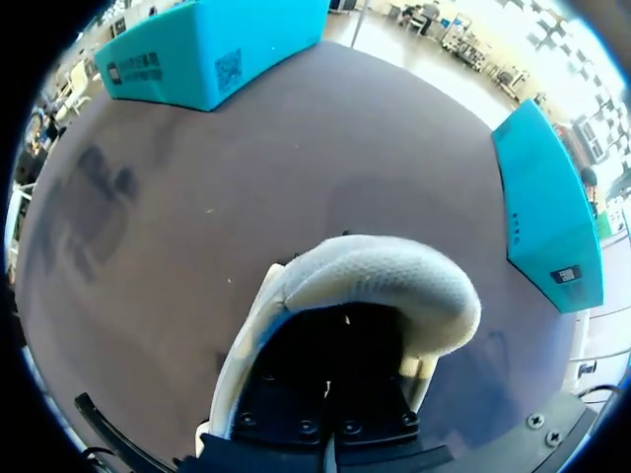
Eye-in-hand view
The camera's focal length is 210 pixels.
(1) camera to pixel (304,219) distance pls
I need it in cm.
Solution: 16.0 centimetres
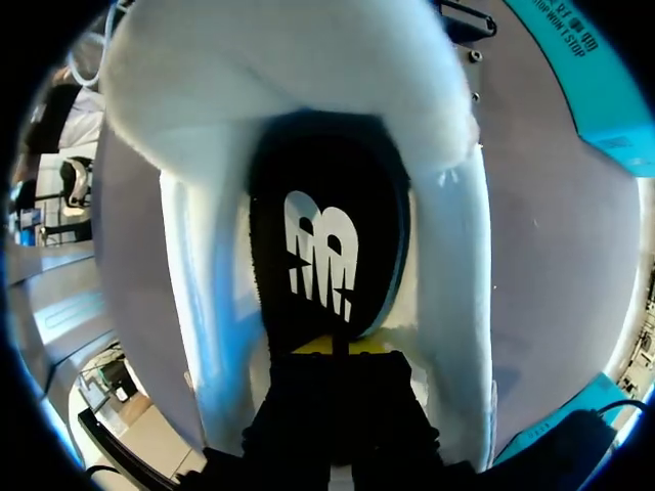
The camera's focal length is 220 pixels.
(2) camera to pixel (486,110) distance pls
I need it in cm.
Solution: 10.0 centimetres
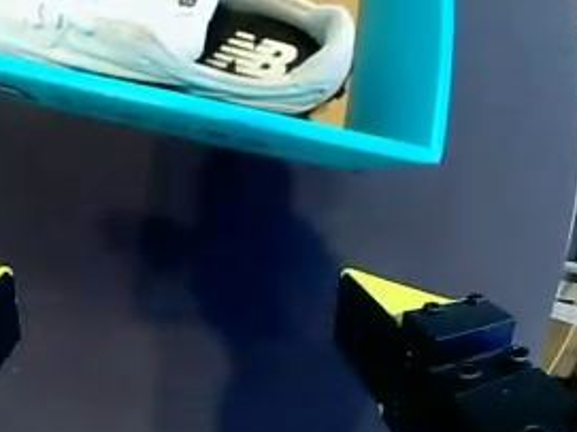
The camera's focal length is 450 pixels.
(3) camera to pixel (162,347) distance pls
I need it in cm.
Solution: 34.4 centimetres
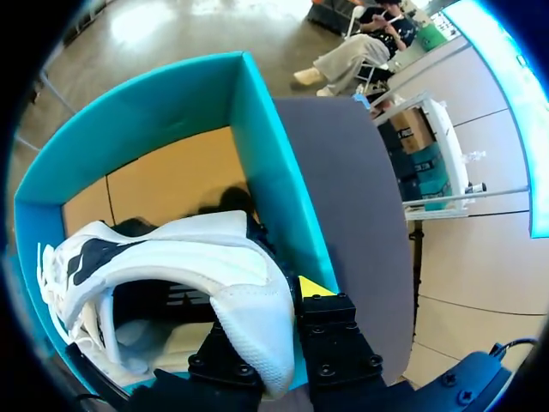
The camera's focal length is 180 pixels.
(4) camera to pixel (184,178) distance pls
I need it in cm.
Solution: 21.0 centimetres
